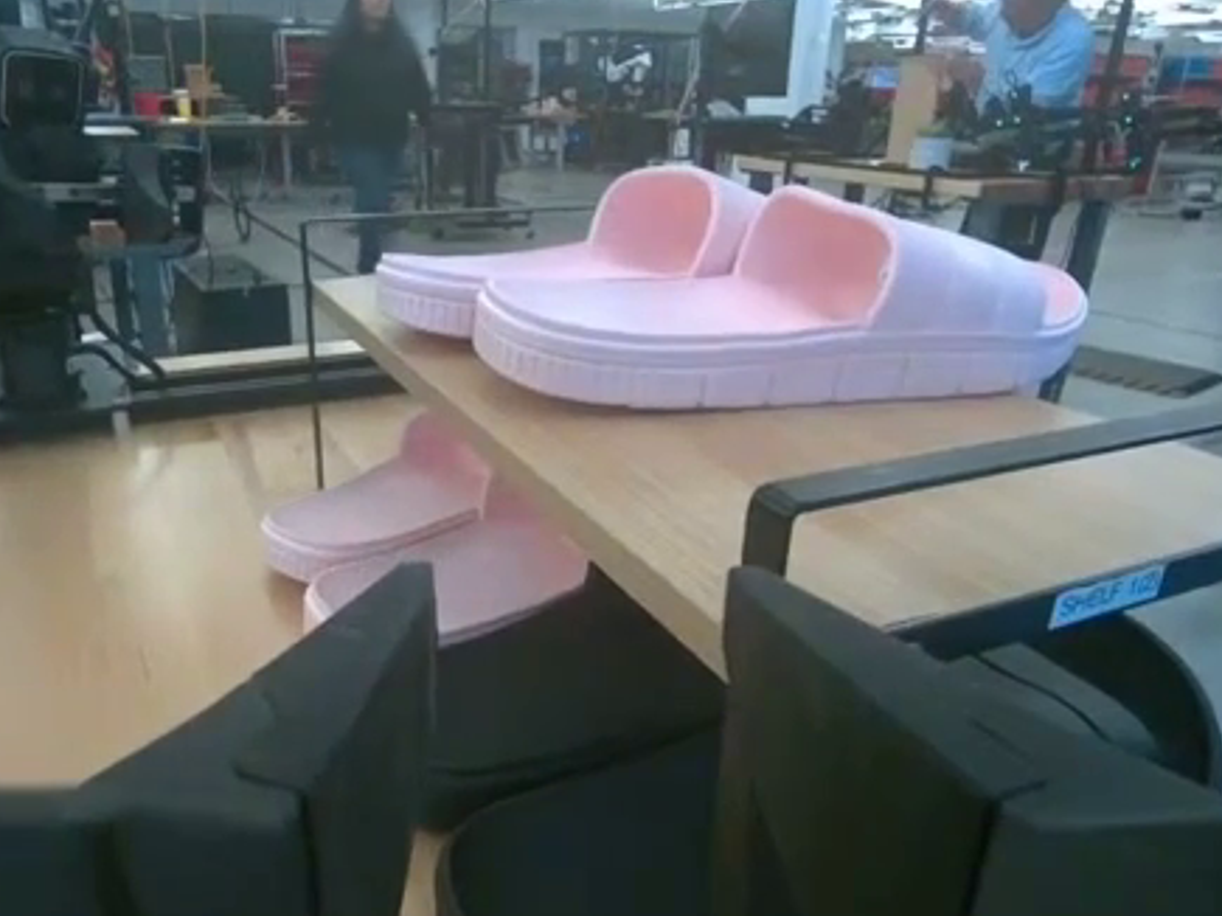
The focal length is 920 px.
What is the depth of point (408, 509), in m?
0.503
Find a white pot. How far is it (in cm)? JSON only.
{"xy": [928, 155], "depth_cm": 332.0}
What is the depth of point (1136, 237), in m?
4.749
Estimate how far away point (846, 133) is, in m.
3.580
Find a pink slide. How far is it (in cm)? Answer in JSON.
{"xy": [672, 217], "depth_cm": 40.4}
